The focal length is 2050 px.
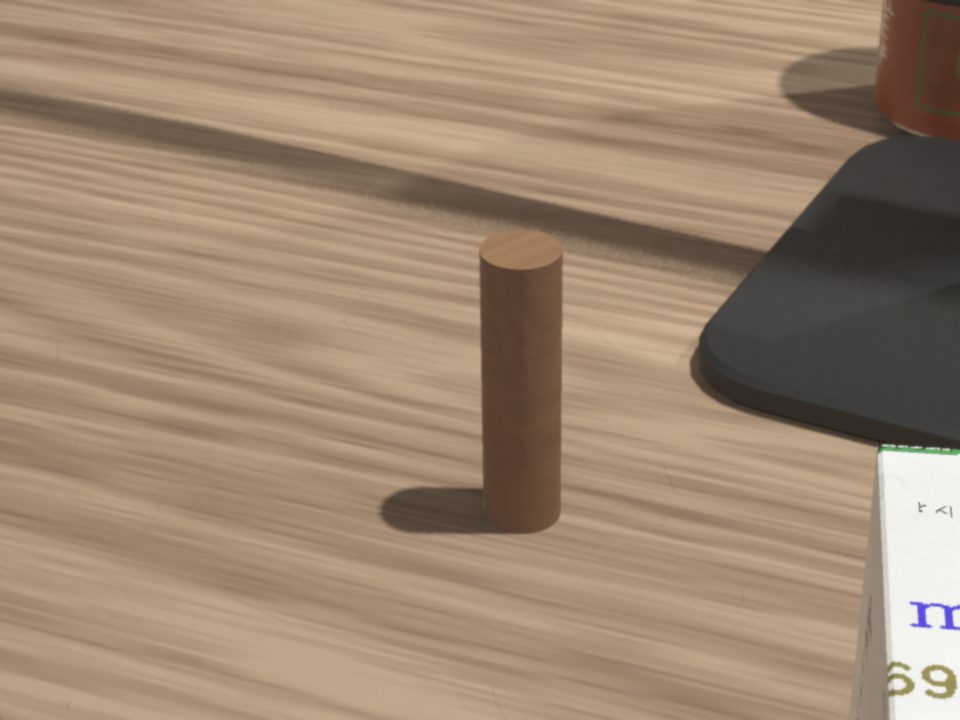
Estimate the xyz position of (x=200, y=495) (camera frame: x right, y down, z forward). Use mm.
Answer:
(-70, 34, 515)

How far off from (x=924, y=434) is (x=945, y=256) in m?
0.092

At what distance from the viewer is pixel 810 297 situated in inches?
22.70

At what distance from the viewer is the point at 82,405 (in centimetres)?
55.2

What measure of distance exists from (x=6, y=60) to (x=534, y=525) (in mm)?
354

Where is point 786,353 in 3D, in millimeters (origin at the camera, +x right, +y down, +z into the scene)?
(82, -2, 551)

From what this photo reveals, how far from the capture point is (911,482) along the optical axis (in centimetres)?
35.6

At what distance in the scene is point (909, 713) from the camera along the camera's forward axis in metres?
0.305

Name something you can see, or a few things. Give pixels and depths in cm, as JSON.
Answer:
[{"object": "cylinder", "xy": [521, 379], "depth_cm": 47.6}]

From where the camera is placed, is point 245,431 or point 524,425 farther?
point 245,431

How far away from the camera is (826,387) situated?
21.09 inches

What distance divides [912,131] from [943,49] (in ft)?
0.106

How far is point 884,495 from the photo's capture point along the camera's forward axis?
353 millimetres

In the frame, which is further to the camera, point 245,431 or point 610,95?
point 610,95

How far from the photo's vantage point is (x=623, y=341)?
0.577 metres

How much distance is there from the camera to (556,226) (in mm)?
637

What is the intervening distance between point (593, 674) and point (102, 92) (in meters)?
0.360

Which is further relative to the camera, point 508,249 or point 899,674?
point 508,249
